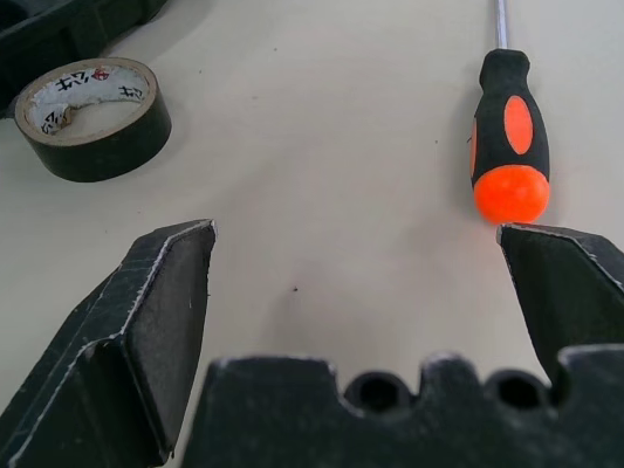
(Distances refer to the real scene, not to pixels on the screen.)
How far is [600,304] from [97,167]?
15.6cm

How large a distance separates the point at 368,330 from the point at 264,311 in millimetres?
29

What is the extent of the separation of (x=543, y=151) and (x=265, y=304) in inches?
3.90

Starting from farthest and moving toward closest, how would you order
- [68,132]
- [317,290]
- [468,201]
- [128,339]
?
1. [68,132]
2. [468,201]
3. [317,290]
4. [128,339]

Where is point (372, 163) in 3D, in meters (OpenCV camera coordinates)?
(0.023, -0.026, 0.169)

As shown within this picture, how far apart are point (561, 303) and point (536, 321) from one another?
11 millimetres

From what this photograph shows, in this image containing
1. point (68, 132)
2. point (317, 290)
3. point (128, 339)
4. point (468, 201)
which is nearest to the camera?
point (128, 339)

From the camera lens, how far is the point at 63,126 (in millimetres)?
180

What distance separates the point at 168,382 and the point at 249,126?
12.9 centimetres

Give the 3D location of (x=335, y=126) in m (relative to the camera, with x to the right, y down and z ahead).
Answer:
(0.009, -0.042, 0.180)

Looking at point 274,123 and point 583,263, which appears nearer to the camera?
point 583,263

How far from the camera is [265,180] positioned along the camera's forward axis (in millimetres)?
163

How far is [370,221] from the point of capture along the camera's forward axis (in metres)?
0.152

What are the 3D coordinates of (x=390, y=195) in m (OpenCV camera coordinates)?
(0.027, -0.013, 0.159)

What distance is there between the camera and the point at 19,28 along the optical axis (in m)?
0.174

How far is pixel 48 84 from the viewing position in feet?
0.588

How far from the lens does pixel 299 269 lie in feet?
0.454

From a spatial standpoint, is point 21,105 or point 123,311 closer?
point 123,311

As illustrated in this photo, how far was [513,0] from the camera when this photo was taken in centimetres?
23.3

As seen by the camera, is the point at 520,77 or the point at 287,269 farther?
the point at 520,77

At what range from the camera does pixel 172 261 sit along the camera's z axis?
0.075m

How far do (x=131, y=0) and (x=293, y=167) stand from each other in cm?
12.6

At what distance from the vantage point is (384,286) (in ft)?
0.443
